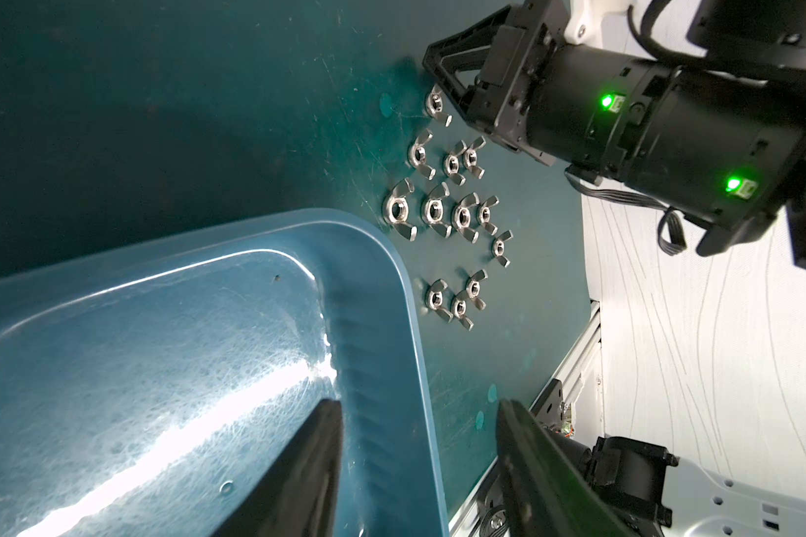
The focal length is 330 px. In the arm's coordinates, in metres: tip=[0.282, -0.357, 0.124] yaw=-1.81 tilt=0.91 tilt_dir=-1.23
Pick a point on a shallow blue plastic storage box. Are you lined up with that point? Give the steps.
Shallow blue plastic storage box: pixel (146, 363)
Going straight down, the gripper lands at: (267, 338)
Offset right in the image ≈ -0.048 m
Offset up in the image ≈ 0.002 m
Image right, in the arm's axes = (cos(yaw), sin(yaw)) = (cos(-1.81), sin(-1.81)) = (-0.237, -0.972)
Image up, in the arm's axes = (-sin(yaw), cos(yaw)) = (0.972, -0.237)
Move = offset right × image right + offset up × image up = -0.048 × (-0.237, -0.972) + 0.002 × (0.972, -0.237) = (0.013, 0.046) m
Target = tip + move = (0.282, -0.357) + (0.013, 0.046) = (0.295, -0.311) m
Length of the move = √(0.013² + 0.046²) = 0.048 m
Lined up (within 0.02 m)? 0.048 ≥ 0.02, so no
